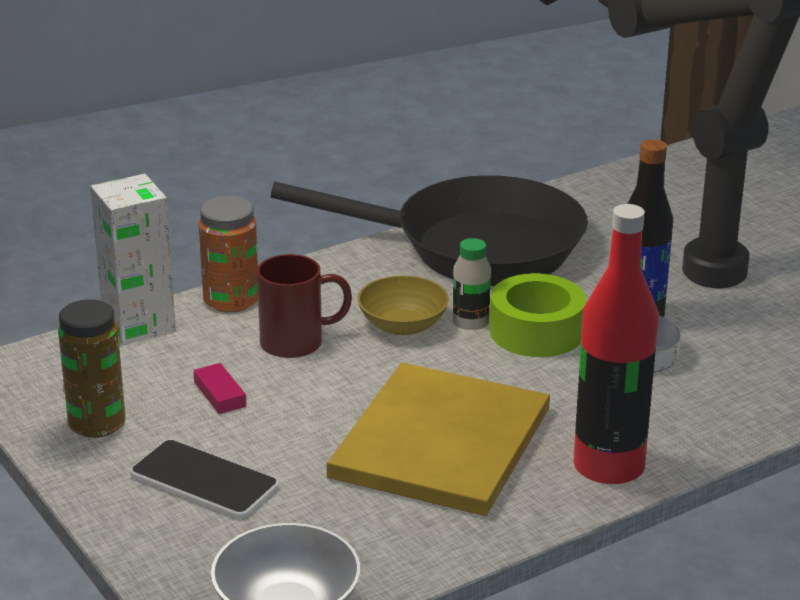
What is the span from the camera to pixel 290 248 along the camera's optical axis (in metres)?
4.038

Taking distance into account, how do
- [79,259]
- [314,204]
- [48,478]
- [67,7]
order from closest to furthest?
1. [48,478]
2. [314,204]
3. [79,259]
4. [67,7]

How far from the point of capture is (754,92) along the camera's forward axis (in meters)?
2.075

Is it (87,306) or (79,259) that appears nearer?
(87,306)

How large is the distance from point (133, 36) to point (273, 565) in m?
3.079

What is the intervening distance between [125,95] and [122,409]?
112.19 inches

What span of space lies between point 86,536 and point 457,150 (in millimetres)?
2795

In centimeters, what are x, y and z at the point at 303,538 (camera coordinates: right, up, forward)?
(-9.4, -23.1, 173.9)

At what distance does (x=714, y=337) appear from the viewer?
2.119 meters

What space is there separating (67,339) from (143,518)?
20.9cm

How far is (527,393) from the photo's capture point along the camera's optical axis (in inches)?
77.87

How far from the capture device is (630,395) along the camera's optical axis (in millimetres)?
1813

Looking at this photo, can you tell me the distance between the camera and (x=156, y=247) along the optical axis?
2.058 metres

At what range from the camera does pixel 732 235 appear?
220.0 cm

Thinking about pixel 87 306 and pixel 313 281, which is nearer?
pixel 87 306

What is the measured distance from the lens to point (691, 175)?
2.487 metres

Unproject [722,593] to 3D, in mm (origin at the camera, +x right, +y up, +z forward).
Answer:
(542, -493, 3013)
